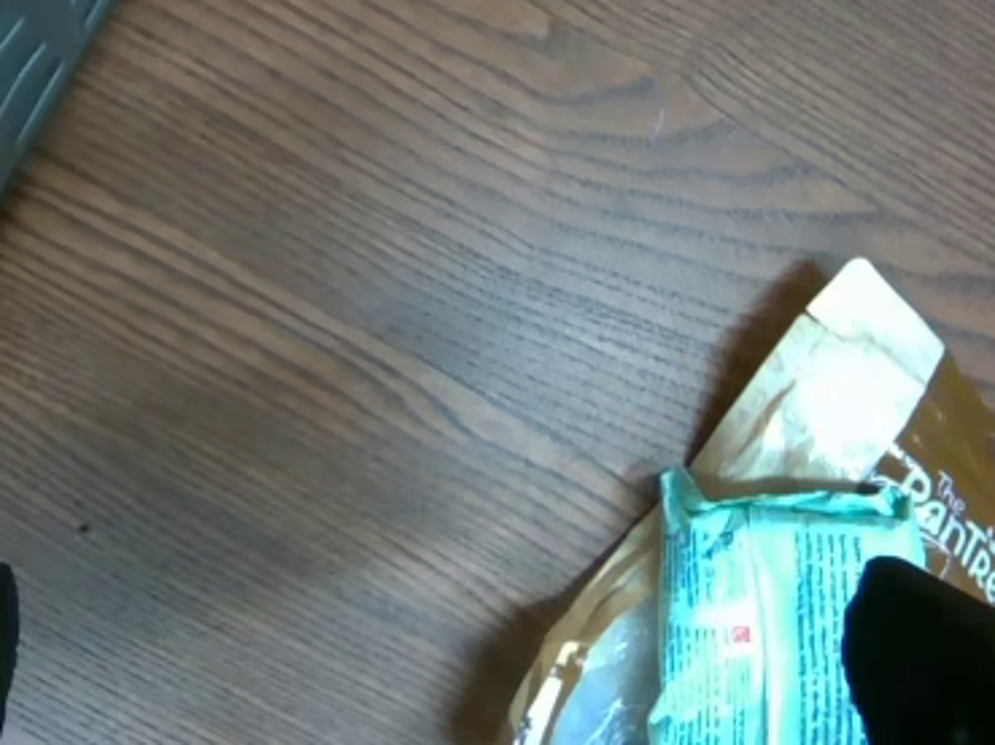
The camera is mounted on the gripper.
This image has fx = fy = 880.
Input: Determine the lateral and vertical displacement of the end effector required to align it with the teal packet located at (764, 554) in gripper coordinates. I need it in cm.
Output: The gripper should go 9.8 cm to the right and 10.7 cm down.
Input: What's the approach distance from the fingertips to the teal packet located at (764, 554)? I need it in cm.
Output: 12.0 cm more.
